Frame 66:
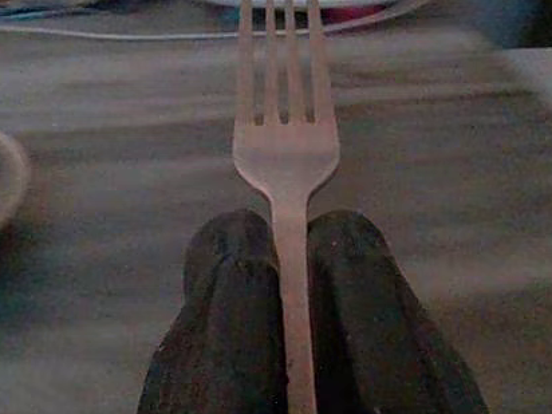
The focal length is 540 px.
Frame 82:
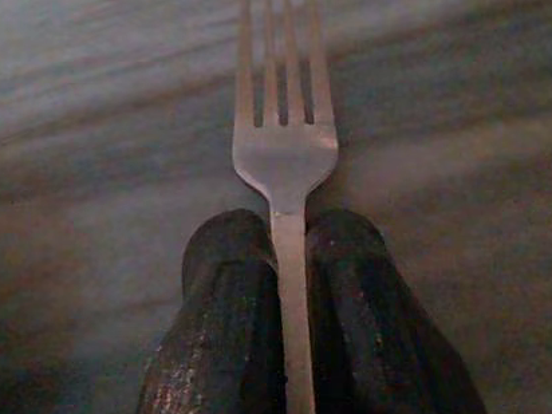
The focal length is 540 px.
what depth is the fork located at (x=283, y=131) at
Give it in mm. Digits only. 130
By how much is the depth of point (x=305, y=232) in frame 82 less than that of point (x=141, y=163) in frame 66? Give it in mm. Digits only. 143
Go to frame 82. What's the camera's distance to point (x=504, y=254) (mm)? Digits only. 102
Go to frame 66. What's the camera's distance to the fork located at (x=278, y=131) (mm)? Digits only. 125
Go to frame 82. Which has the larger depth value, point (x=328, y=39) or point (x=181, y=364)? point (x=328, y=39)
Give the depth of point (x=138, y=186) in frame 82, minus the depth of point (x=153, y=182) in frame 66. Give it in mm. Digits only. -109
